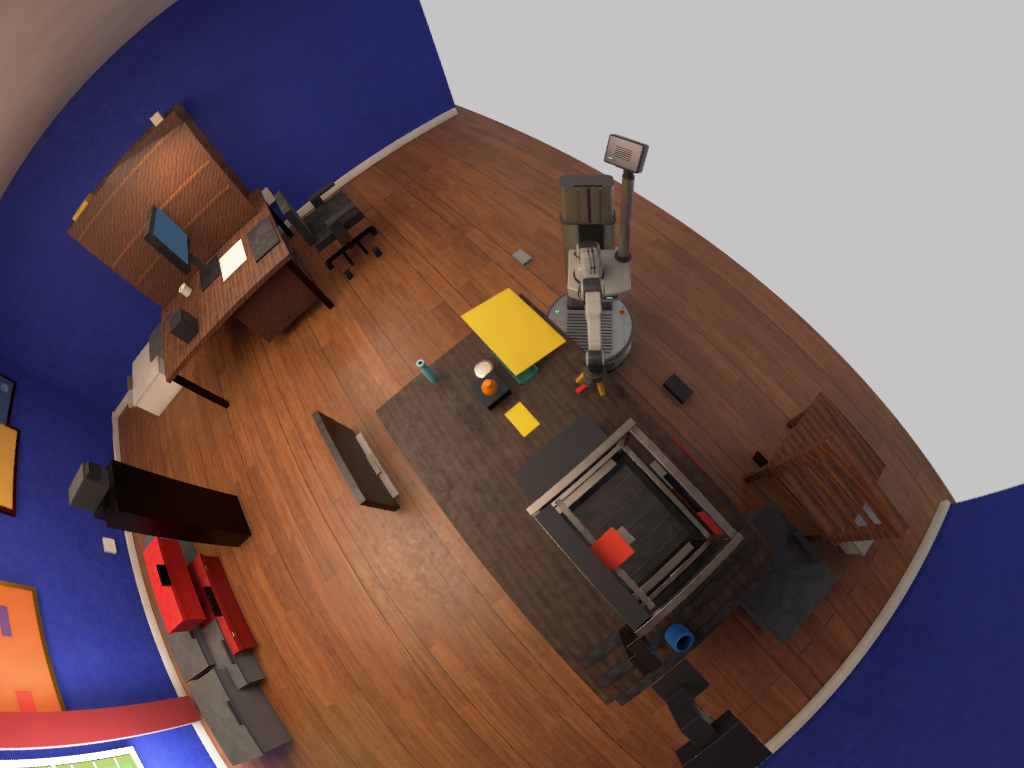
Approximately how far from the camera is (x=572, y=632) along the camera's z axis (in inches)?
52.46

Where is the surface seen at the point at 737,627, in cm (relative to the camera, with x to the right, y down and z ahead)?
(134.0, 144.7, 174.5)

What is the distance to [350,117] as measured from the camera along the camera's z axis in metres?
3.446

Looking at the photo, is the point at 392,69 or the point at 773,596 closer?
the point at 773,596

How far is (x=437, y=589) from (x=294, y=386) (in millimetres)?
2005

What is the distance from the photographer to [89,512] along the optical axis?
2287 mm

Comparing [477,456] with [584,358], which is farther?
[477,456]

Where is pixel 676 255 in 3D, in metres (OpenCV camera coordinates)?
(1.286, -1.005, 2.771)

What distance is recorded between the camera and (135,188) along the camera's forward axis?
5.959 feet

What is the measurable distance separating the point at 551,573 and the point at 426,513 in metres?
1.161

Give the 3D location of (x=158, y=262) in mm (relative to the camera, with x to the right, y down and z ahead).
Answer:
(-3182, -1094, 2391)

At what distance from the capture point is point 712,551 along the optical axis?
4.396 feet

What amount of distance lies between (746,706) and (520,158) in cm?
490.8

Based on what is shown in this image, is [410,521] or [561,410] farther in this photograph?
[410,521]

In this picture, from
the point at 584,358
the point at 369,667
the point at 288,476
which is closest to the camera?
the point at 584,358

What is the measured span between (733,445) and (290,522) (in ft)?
10.287

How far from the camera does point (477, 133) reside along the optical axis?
12.708 ft

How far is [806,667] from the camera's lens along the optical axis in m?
1.505

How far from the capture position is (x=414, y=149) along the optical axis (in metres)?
3.973

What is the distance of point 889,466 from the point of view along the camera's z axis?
1837mm

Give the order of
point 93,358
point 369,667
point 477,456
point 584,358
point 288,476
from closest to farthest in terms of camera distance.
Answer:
point 584,358 < point 477,456 < point 369,667 < point 288,476 < point 93,358

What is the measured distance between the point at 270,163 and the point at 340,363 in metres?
2.576

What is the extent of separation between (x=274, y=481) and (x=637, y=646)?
286.4 cm
